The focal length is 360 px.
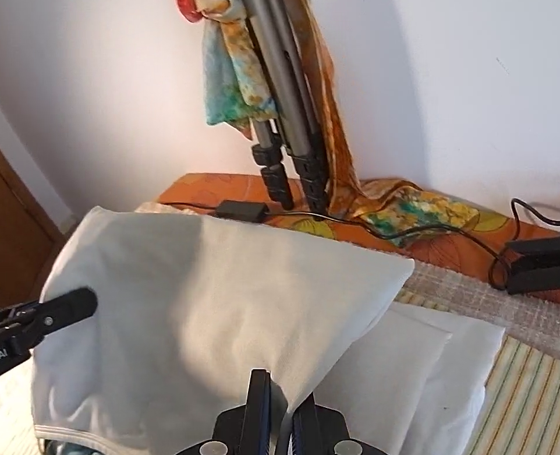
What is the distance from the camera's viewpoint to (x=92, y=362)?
0.188m

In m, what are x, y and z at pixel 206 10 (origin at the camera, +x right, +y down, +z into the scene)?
(-0.051, -0.160, 0.222)

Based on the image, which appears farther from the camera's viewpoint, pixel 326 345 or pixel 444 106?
pixel 444 106

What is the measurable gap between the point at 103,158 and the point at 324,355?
81.3 centimetres

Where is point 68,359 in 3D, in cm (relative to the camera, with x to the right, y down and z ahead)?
(-13.4, 7.7, 18.5)

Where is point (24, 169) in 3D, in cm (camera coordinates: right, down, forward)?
(-102.7, -28.3, 117.3)

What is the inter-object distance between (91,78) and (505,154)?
63.0cm

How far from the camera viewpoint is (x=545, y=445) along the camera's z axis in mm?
126

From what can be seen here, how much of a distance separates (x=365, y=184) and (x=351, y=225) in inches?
1.78

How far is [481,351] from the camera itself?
0.151m

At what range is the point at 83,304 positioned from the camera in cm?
19.3

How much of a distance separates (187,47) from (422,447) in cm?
42.2

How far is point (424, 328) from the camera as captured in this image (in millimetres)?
159

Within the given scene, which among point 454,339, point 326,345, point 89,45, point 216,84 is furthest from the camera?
point 89,45

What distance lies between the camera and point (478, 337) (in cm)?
15.9

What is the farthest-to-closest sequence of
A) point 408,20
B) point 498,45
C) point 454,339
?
point 408,20
point 498,45
point 454,339

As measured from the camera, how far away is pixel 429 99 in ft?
0.830

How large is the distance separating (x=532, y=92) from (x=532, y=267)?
12.3 cm

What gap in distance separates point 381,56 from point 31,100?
3.278ft

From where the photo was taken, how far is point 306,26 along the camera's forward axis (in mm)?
237

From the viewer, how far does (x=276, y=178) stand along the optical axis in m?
0.350

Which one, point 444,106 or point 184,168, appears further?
point 184,168
